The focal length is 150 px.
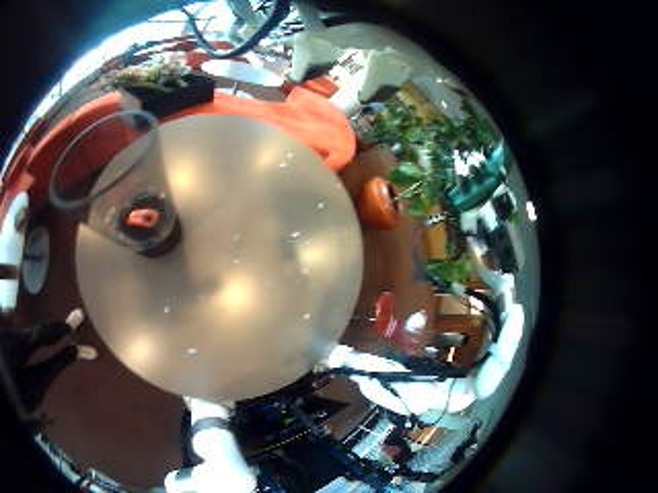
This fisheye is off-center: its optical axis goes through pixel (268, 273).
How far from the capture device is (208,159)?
0.34 metres

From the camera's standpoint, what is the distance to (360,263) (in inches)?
21.76

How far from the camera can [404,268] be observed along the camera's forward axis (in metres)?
2.47

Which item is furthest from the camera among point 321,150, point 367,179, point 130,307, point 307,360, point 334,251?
point 367,179

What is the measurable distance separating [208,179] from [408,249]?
4.07m

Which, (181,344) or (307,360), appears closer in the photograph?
(181,344)

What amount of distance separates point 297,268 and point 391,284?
2656 mm

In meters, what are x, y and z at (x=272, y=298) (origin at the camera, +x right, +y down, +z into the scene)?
(0.013, 0.065, 0.387)

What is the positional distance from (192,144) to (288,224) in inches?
14.36

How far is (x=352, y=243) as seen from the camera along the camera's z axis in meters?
0.54

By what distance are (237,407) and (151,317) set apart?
396 millimetres

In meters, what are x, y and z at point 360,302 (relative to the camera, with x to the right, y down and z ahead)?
(1.160, 0.368, 1.715)

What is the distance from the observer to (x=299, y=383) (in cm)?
48.5

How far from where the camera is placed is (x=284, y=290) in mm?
403

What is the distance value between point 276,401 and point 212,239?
548 mm

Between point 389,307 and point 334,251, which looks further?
point 389,307

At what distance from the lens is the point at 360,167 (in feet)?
6.73

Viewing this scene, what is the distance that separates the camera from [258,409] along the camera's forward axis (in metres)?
0.42

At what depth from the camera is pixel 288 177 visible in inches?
17.19

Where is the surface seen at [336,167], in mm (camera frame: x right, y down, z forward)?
(626, -969, 1153)

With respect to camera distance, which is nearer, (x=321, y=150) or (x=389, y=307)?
(x=321, y=150)

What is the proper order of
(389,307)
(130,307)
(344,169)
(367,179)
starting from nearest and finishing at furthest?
1. (130,307)
2. (389,307)
3. (344,169)
4. (367,179)

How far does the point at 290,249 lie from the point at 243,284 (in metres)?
0.16
